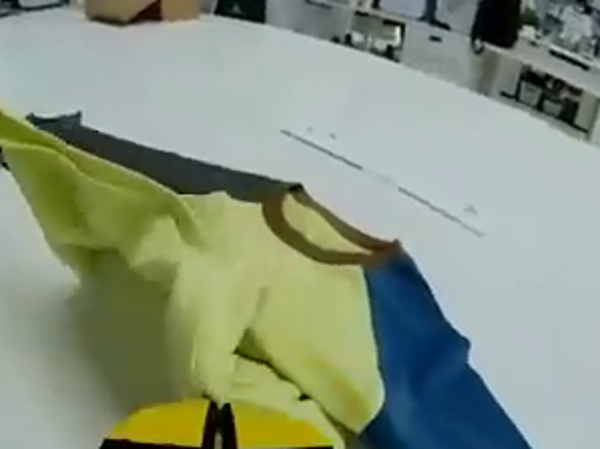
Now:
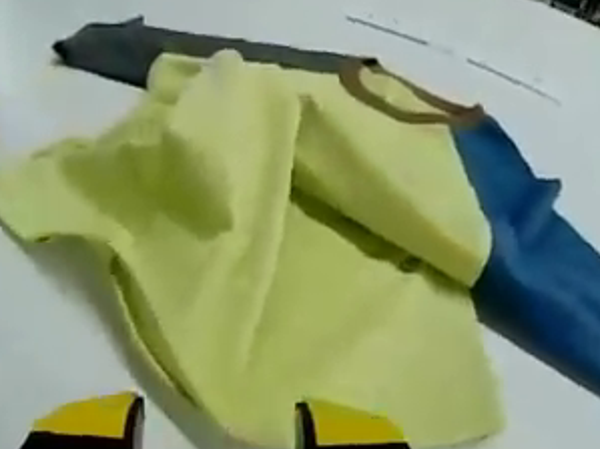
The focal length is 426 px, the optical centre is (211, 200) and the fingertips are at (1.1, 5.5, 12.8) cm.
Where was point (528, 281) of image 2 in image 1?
[412, 441]
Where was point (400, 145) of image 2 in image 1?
[312, 287]
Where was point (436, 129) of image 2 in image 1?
[349, 270]
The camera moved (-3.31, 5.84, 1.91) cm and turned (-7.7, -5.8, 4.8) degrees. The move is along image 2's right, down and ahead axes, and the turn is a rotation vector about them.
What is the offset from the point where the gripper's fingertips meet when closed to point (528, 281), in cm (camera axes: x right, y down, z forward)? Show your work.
In image 1: (412, 441)
Lens distortion: too large to triangulate
Estimated depth: about 15.8 cm
Right of the camera: about 15.0 cm
Down from the camera: about 3.8 cm
From the fingertips = (right, down, depth) - fingertips = (15.0, 3.8, 15.8) - (1.1, 5.5, 12.8) = (13.9, -1.7, 3.0) cm
Is that point where the fingertips would close? no
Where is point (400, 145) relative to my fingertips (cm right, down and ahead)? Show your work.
In image 1: (312, 287)
Lens distortion: too large to triangulate
Estimated depth: about 23.1 cm
Right of the camera: about 11.1 cm
Down from the camera: about -3.3 cm
From the fingertips = (right, down, depth) - fingertips = (11.1, -3.3, 23.1) - (1.1, 5.5, 12.8) = (10.0, -8.8, 10.3) cm
Is that point where the fingertips would close? no
